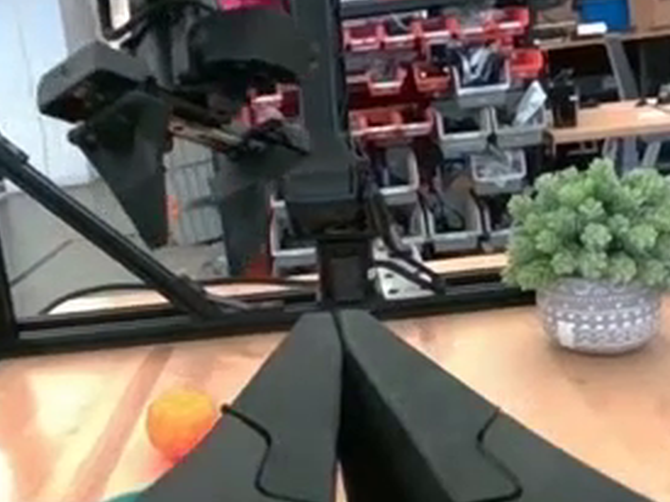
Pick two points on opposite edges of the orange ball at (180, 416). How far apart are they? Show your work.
Actual size ≈ 4.9 cm
Endpoints: (152, 445), (204, 393)
Apparent size = √((204 - 152)² + (445 - 393)²) = 74 px
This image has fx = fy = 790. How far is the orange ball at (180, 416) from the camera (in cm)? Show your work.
Depth = focal length × actual size / apparent size = 790 × 4.9 / 74 = 52.3 cm
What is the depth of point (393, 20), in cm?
217.7
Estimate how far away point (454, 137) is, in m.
2.170
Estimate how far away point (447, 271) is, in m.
0.813
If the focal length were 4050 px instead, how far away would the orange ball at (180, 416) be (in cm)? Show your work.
Depth = focal length × actual size / apparent size = 4050 × 4.9 / 74 = 268.2 cm
